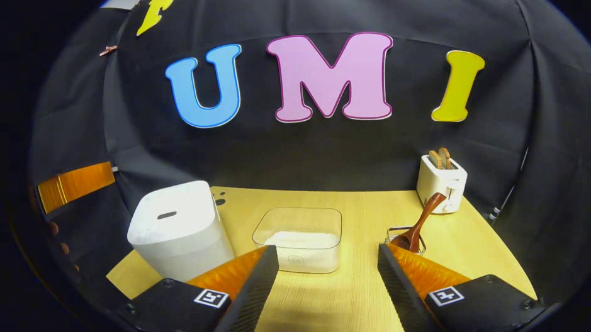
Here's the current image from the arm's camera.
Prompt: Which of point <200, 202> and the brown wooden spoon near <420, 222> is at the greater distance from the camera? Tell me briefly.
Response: Looks like point <200, 202>.

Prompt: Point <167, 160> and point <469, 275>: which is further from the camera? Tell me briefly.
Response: Probably point <167, 160>.

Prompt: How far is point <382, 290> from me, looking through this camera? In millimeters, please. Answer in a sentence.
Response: That's 328 millimeters.

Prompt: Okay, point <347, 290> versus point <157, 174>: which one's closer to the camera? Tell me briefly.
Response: Closer: point <347, 290>

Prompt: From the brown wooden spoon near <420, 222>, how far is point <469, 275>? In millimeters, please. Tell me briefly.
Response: Approximately 229 millimeters.

